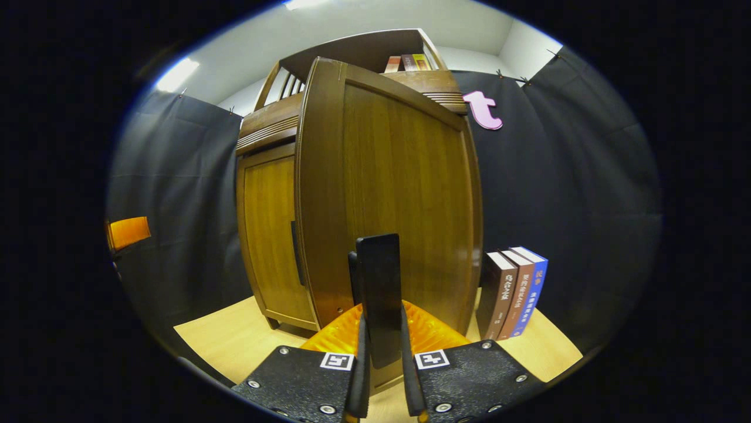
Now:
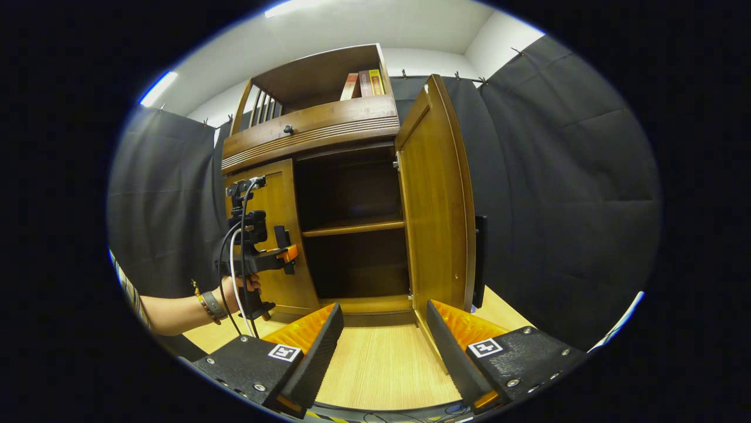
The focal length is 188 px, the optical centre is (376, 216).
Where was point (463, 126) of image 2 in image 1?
[512, 124]
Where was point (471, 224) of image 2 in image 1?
moved
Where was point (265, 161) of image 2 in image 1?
[289, 138]
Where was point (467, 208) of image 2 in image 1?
moved
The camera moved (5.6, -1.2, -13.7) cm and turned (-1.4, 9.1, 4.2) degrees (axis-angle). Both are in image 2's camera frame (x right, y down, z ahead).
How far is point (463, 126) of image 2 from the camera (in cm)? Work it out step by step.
In image 1: (512, 124)
Lens distortion: too large to triangulate
Depth by eye ≈ 93.3 cm
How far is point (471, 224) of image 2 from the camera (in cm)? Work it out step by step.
In image 1: it moved, so can't triangulate
Depth by eye ≈ 14.8 cm
